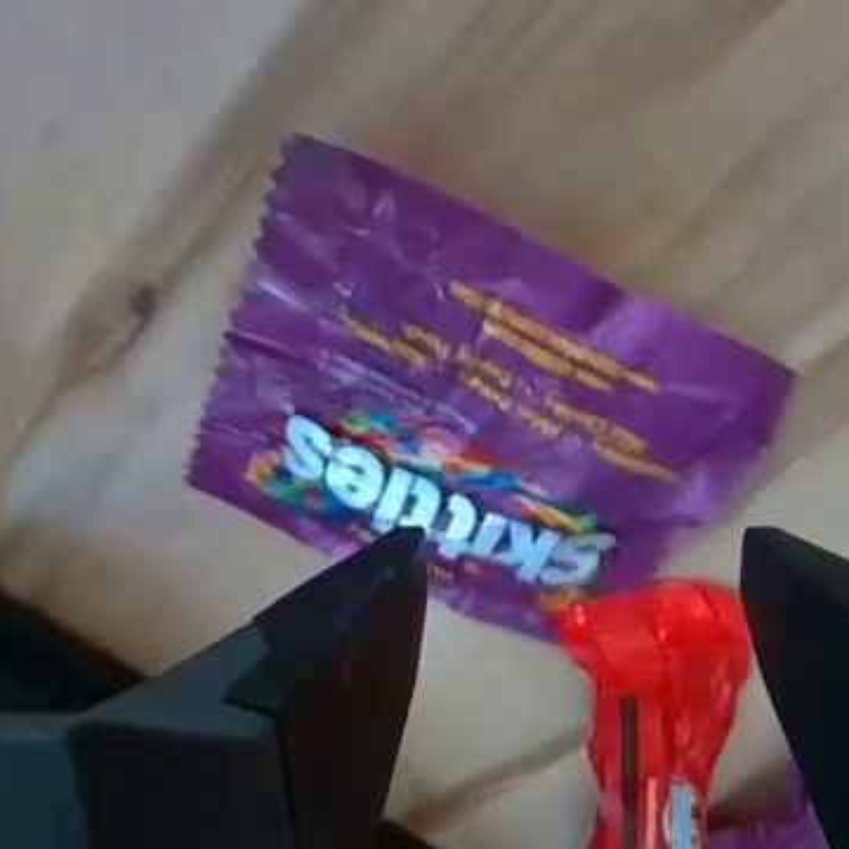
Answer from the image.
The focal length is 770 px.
What's the sideways correction so the jaws line up with the red candy at column 659, row 706?
=> 1.4 cm to the right
How far to go forward till I'm level with the purple packet at column 472, row 387?
=> 1.9 cm
Where does the purple packet at column 472, row 387 sit, left or right, with respect to the gripper?
=> Left
